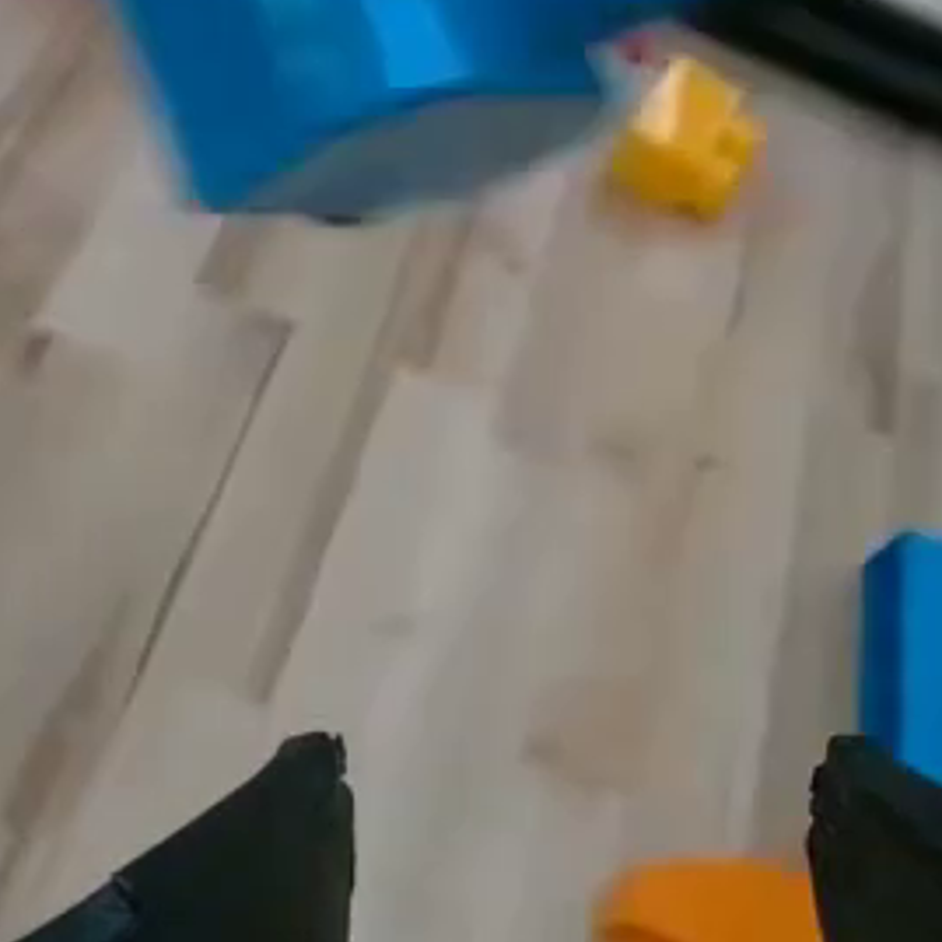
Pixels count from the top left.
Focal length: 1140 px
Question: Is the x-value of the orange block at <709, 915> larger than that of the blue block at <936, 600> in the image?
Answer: no

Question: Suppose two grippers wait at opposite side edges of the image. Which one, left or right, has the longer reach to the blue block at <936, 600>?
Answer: left

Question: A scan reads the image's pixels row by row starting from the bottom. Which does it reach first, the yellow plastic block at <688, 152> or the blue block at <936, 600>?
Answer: the blue block

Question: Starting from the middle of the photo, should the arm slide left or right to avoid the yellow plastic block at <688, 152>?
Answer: left

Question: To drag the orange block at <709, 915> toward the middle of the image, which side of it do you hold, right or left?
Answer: left

